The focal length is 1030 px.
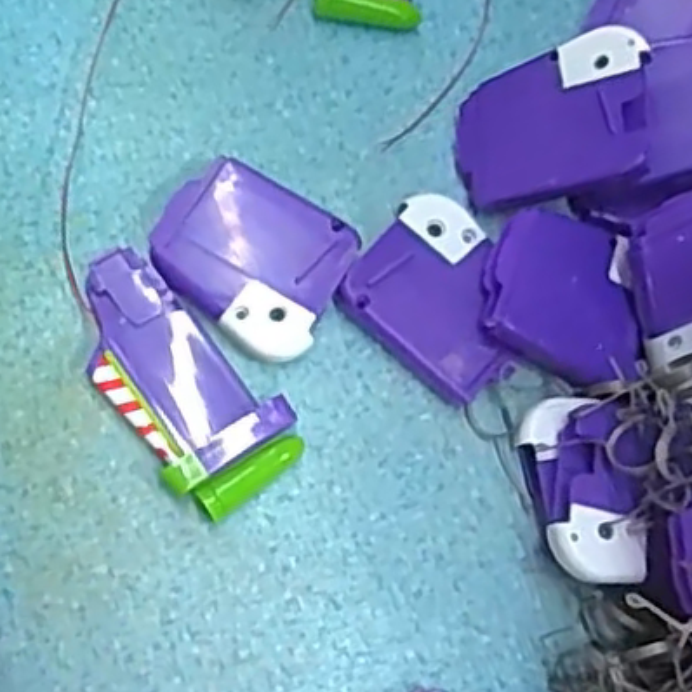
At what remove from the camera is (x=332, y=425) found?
33.2 centimetres

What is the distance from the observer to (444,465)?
0.33 meters

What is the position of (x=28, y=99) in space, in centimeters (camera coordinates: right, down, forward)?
(-10.9, -8.4, 35.0)

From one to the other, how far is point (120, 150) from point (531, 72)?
14.1cm

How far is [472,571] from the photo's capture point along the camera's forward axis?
32.5 cm

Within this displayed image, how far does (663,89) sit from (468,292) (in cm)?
9.2

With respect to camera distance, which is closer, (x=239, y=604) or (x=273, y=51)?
(x=239, y=604)

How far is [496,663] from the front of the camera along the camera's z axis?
1.040ft

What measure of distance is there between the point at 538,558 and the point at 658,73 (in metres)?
0.16

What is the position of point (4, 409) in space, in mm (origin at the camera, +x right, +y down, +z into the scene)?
(-108, 20, 319)

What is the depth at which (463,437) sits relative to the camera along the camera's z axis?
1.101ft

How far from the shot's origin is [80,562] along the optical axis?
309 mm

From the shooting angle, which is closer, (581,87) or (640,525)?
(640,525)

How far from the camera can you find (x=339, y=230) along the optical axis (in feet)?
1.11

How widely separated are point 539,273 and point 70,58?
177 mm

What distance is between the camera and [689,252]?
0.33 m

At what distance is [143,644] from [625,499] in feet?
0.49

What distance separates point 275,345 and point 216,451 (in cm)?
4.0

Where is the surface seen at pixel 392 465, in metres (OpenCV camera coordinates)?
(0.015, 0.038, 0.331)

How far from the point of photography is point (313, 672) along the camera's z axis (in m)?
0.31

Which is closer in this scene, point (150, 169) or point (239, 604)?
point (239, 604)
